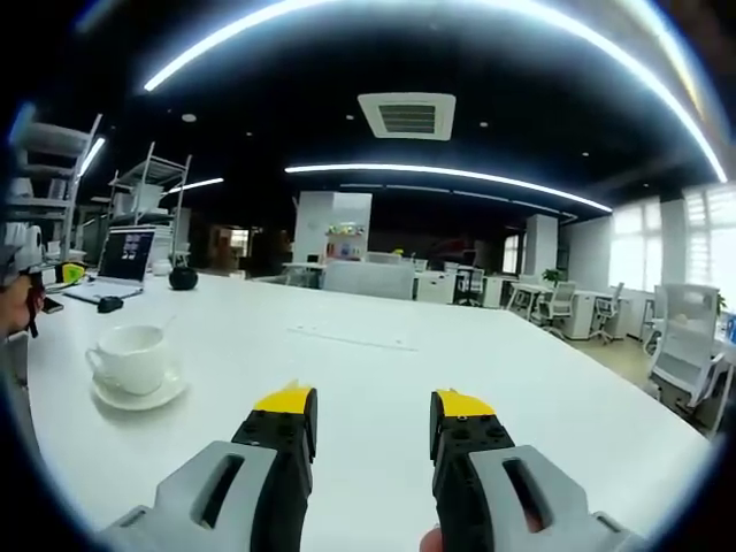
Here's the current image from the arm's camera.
<question>Could you estimate how far pixel (329, 329) is from the camera? Measure in m.</question>
<answer>0.58 metres.</answer>
<question>Checking: how far is pixel (411, 344) from pixel (506, 92)? Measure in m.</question>
<answer>2.38 metres.</answer>
<question>What distance separates pixel (529, 171) from the camera? Measure in m.</question>
<answer>2.90 metres.</answer>
<question>Less than 10 metres between the lens and pixel (403, 242)? Write 1 for yes and 0 for no.</question>
<answer>1</answer>
<question>Range to pixel (491, 191)? Measure in m.</question>
<answer>4.25 metres.</answer>
<question>Which one's further back, pixel (411, 344) or pixel (313, 146)?</question>
<answer>Pixel (313, 146).</answer>
<question>Is pixel (506, 92) less than 0.6 metres from the camera? Write 1 for yes and 0 for no.</question>
<answer>0</answer>
<question>How far apart, point to point, are pixel (329, 329) and pixel (403, 242)? Measure in m.</question>
<answer>4.69 metres.</answer>
